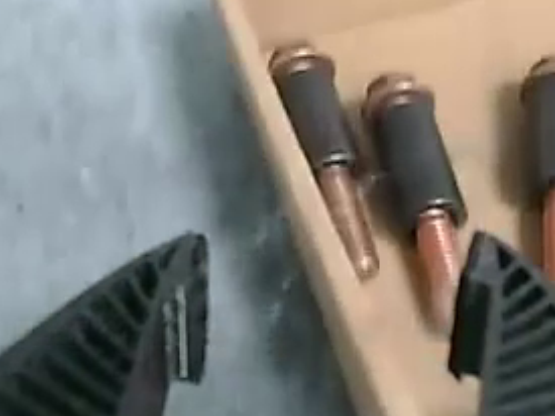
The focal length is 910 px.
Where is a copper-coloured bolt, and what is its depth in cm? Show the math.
Position in the image: (301, 71)
Edges: (291, 45), (375, 244)
Apparent span = sqrt((375 - 291)^2 + (244 - 45)^2) = 216 px
Physical span: about 5.9 cm
Depth = focal length * physical span / apparent span = 910 * 5.9 / 216 = 24.9 cm
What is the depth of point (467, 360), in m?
0.112
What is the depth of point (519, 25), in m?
0.272
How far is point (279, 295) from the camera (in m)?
0.217
